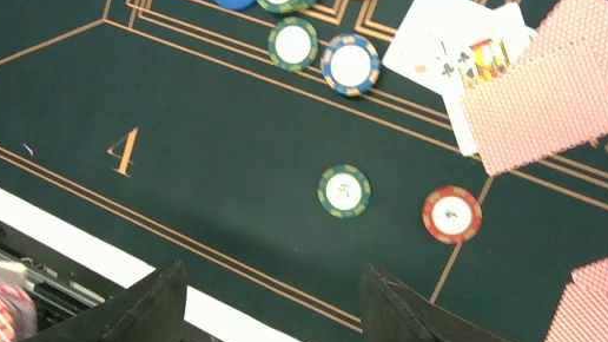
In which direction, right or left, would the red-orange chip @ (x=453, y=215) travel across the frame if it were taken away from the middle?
Right.
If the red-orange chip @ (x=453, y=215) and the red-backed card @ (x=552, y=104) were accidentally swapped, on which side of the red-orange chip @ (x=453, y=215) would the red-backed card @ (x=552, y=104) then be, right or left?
Left.
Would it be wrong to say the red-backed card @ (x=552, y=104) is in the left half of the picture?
Yes.
